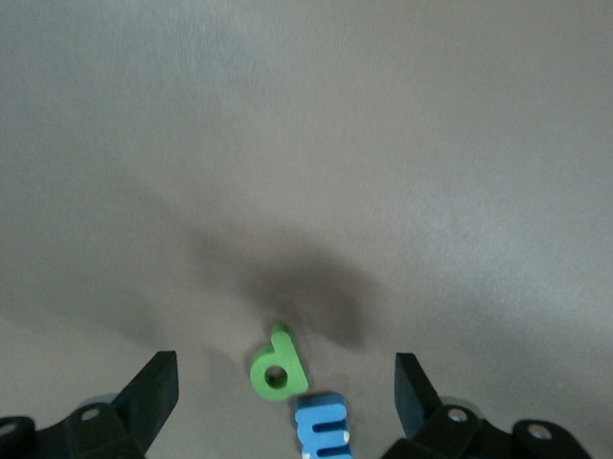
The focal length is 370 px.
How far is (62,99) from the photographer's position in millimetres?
149

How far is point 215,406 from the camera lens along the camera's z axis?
177 millimetres

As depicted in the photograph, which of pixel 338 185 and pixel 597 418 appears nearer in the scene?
pixel 338 185

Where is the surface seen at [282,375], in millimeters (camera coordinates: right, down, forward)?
(-13, 66, 172)

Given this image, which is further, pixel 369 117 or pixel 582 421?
pixel 582 421

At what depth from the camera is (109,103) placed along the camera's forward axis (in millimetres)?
150

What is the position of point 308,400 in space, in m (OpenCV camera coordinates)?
(0.000, 0.079, 0.176)

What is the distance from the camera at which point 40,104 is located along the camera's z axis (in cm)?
14.9

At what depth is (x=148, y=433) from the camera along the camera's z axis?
0.408 ft

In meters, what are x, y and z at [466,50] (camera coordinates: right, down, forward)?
(0.063, -0.074, 0.148)

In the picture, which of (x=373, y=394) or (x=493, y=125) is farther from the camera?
(x=373, y=394)

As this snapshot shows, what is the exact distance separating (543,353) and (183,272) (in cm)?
17.2

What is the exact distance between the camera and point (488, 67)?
0.489 ft

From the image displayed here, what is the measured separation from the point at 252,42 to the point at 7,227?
0.131 meters

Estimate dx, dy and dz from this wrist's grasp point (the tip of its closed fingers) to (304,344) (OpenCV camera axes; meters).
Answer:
(0.008, -0.011, 0.007)

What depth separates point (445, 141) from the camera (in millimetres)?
155

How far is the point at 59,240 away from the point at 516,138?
20.0 centimetres

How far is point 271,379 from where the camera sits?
0.561 ft

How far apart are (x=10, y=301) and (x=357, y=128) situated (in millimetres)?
171

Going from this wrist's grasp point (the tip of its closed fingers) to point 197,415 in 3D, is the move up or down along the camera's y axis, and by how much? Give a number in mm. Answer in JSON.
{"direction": "down", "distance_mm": 26}

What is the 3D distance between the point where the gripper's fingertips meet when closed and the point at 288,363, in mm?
5

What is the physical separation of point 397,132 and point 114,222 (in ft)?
0.413

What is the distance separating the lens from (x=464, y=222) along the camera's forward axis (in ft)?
0.530

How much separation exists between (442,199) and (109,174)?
0.465 feet

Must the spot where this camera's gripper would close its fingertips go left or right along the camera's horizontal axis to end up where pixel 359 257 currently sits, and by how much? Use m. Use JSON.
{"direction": "right", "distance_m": 0.032}
